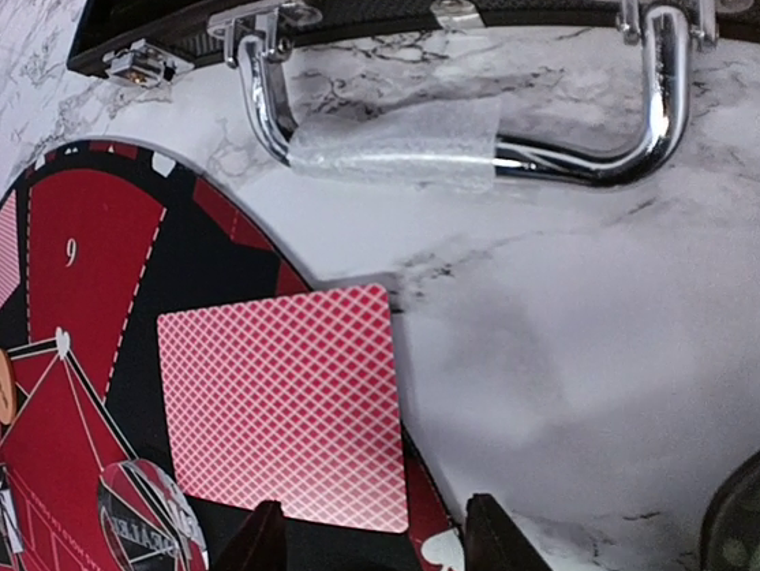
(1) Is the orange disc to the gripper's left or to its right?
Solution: Left
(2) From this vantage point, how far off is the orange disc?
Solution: 22.6 cm
